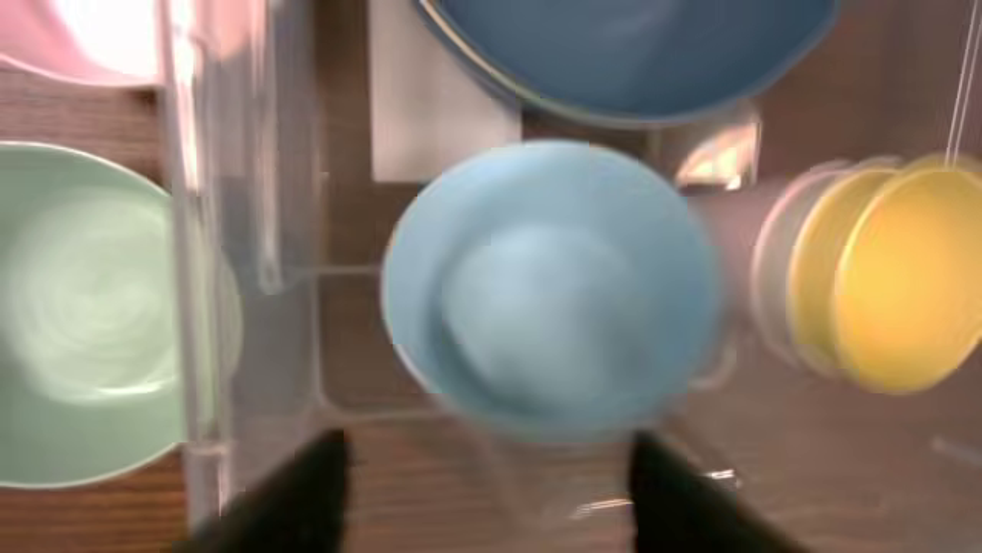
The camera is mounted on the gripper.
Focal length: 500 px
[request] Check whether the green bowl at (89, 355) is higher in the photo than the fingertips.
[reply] yes
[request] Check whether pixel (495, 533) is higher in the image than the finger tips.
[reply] no
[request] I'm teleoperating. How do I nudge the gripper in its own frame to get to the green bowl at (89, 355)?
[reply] 6.7 inches to the left / 2.0 inches down / 4.0 inches forward
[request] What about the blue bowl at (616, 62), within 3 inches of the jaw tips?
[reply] no
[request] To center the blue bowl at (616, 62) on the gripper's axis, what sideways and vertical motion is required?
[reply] 2.2 inches to the right / 2.4 inches up
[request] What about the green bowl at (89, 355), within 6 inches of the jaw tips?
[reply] no
